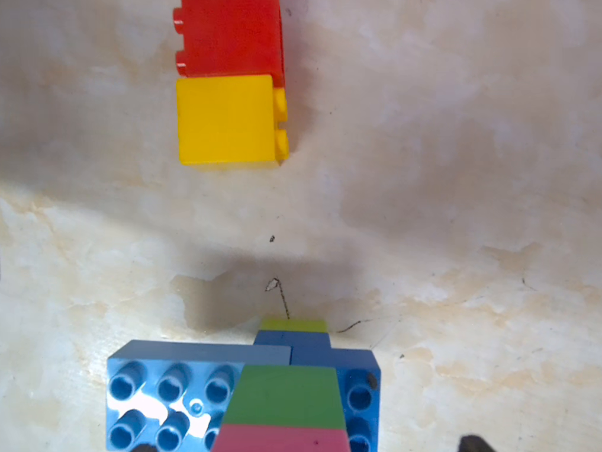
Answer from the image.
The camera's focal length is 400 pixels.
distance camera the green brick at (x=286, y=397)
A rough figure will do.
0.11 m
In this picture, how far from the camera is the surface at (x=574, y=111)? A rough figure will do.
0.19 m
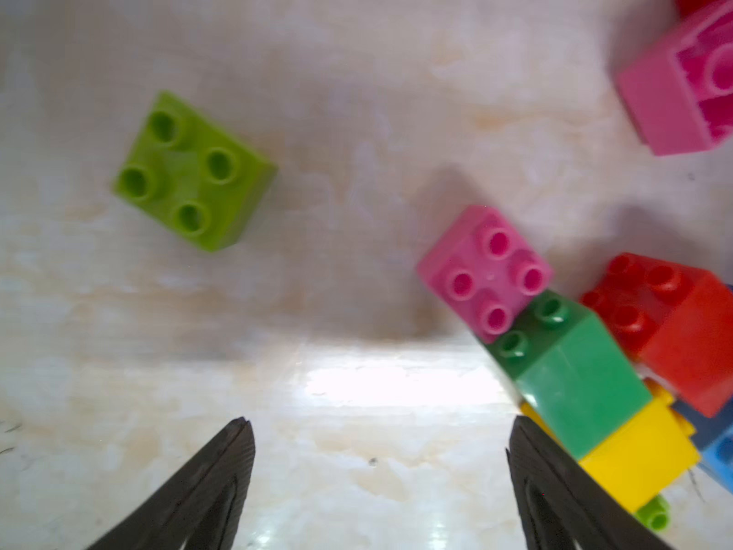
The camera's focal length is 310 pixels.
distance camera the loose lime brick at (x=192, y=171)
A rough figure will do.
0.09 m
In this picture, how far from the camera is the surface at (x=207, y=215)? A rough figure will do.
0.09 m
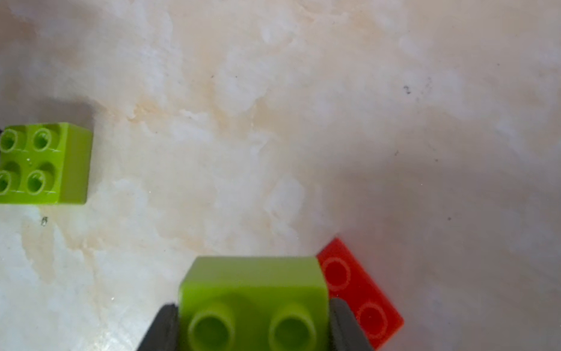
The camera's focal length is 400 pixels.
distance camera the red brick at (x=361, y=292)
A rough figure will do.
0.15 m
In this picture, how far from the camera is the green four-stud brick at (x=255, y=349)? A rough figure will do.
0.09 m
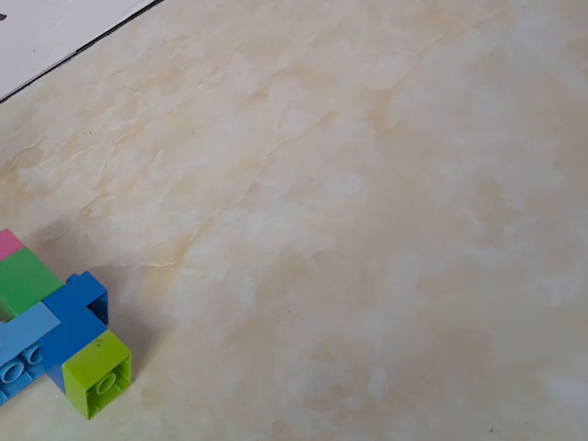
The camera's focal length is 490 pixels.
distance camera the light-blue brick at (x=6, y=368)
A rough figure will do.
0.22 m
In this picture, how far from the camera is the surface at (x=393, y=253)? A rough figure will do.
0.28 m
